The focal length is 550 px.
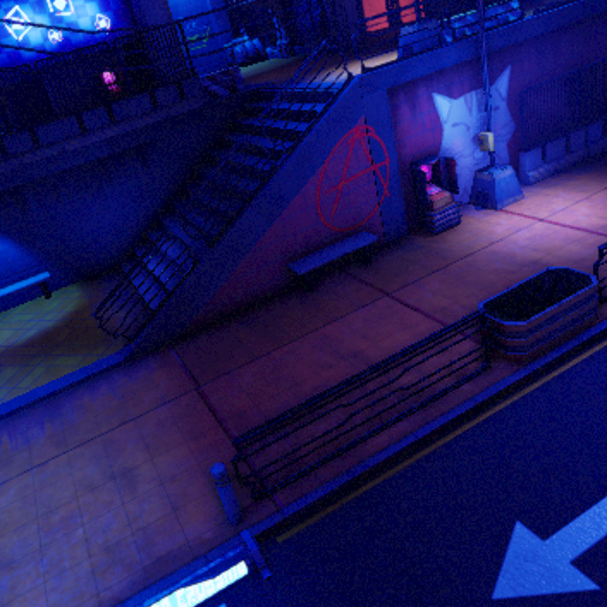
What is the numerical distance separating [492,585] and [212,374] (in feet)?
21.6

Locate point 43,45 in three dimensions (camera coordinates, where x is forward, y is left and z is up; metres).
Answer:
(20.32, 10.49, 10.42)

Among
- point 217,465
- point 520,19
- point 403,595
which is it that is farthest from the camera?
point 520,19

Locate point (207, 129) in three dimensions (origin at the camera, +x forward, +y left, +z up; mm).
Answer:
(18530, 3428, 6109)

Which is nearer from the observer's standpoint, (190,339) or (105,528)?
(105,528)

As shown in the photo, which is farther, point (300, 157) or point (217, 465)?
point (300, 157)

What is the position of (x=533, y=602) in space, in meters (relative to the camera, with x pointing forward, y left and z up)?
(7.10, -2.61, -3.44)

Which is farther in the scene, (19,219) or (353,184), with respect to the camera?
(19,219)

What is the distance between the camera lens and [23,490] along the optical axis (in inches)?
390

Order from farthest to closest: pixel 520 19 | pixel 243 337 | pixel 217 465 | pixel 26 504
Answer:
1. pixel 520 19
2. pixel 243 337
3. pixel 26 504
4. pixel 217 465

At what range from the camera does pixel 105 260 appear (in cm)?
1831

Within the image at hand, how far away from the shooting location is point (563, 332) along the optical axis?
10.6m

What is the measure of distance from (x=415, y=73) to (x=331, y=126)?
9.23ft

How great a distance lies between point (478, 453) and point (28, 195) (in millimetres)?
14645

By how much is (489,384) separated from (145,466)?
6.23 meters

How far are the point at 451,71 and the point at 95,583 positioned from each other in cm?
1456

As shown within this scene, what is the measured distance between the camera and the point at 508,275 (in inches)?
516

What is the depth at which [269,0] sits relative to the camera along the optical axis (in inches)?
1032

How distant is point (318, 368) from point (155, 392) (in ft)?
11.7

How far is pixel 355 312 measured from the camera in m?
13.1

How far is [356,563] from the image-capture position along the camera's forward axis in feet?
25.8

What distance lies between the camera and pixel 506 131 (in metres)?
17.0

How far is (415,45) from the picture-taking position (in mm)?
15260
